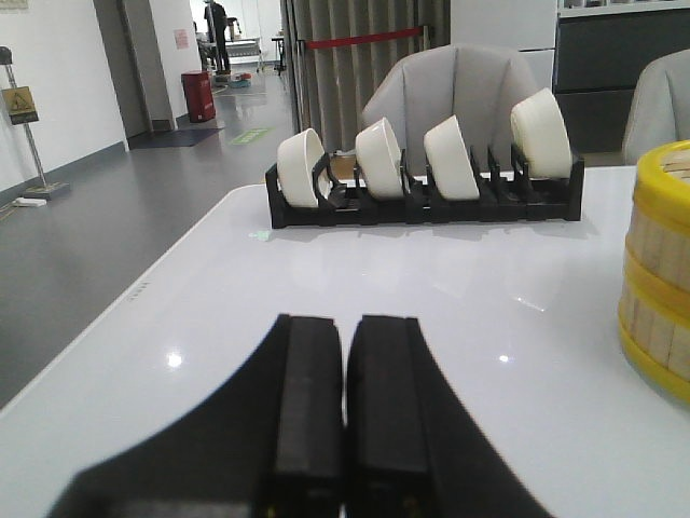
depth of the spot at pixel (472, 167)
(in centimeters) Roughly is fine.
72 cm.
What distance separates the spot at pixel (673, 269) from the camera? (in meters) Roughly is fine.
0.35 m.
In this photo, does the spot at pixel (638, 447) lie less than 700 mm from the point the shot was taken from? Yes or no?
Yes.
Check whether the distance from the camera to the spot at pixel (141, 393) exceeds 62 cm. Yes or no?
No.
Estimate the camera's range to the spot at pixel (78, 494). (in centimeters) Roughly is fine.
6 cm.
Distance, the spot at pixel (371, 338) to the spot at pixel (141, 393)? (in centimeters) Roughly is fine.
38 cm.
